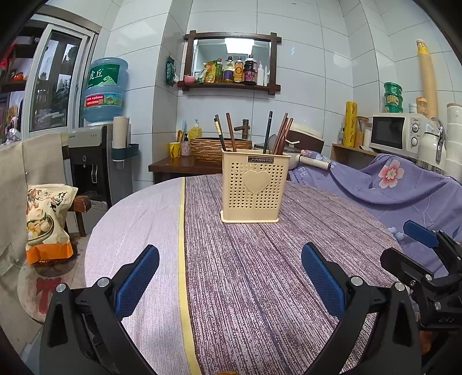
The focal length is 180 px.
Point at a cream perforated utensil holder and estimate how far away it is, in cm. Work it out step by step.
Location: (255, 186)
Edge pixels: (222, 185), (284, 187)
Size in the image = sqrt((284 - 222)**2 + (187 - 185)**2) = 62 px
True size ~ 13.1 cm
Depth = focal length * true size / size in the image = 180 * 13.1 / 62 = 38.0 cm
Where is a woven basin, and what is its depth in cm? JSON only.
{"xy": [214, 148], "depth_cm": 92.0}
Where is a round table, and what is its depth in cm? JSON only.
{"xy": [260, 274], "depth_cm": 24.1}
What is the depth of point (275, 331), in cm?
14.9
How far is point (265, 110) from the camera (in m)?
1.224
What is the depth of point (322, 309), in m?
0.169
